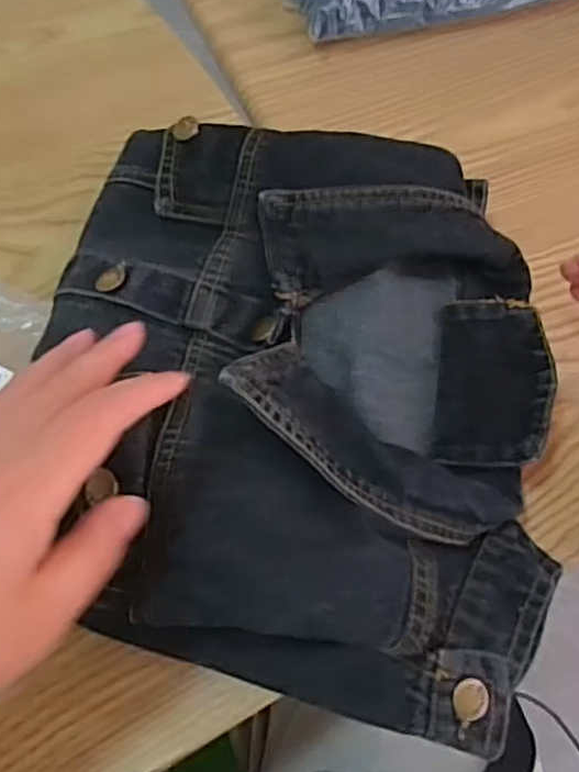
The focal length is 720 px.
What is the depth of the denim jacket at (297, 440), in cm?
35.9
